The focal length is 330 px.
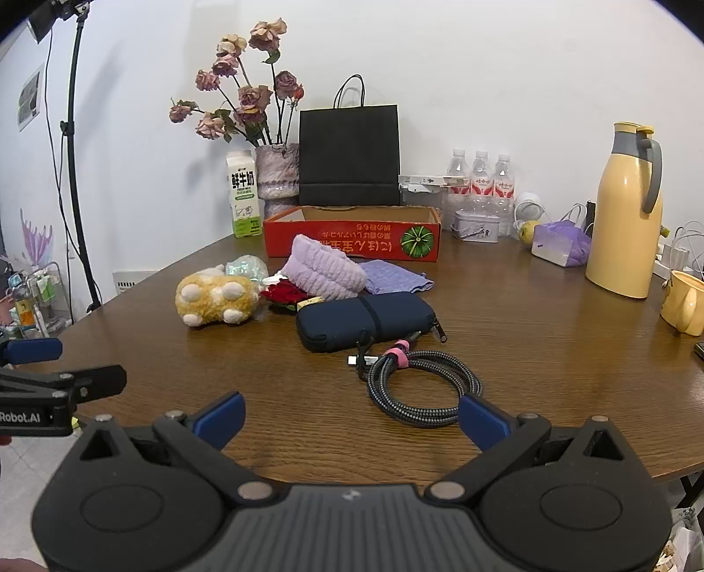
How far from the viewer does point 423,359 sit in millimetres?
289

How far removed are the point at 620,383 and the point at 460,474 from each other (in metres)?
0.305

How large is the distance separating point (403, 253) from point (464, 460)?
433 millimetres

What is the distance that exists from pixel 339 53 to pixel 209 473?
3.280 feet

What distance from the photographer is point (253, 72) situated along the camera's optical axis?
75.0cm

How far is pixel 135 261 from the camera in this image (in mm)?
1131

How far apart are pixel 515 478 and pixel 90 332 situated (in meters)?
0.509

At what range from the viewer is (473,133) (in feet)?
2.413

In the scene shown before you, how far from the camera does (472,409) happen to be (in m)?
0.117

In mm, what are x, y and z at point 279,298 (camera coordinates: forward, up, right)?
(369, 22, -84)

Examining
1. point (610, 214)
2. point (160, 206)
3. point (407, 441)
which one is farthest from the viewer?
point (160, 206)

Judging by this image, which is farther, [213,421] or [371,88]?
[371,88]

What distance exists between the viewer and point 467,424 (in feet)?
0.396

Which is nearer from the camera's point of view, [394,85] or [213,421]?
[213,421]

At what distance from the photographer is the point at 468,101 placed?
2.283ft

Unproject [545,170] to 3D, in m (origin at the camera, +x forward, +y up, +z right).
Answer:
(0.730, 0.410, 0.539)

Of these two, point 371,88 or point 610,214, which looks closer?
point 610,214

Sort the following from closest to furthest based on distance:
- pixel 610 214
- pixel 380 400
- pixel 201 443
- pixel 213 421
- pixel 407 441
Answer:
pixel 201 443
pixel 213 421
pixel 407 441
pixel 380 400
pixel 610 214

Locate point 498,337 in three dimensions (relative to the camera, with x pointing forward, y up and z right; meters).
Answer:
(0.331, -0.022, 0.159)

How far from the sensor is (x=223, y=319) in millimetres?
361

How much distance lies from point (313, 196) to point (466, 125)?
1.501 feet

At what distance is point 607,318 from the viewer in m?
0.364
